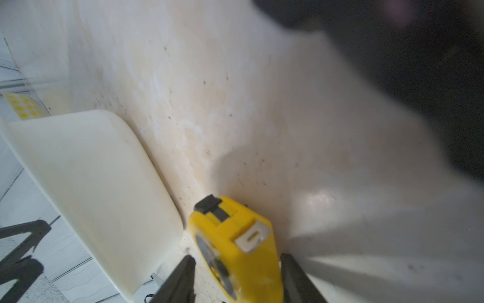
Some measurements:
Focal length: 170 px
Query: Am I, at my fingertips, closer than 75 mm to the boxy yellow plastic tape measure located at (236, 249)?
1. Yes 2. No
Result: 1.
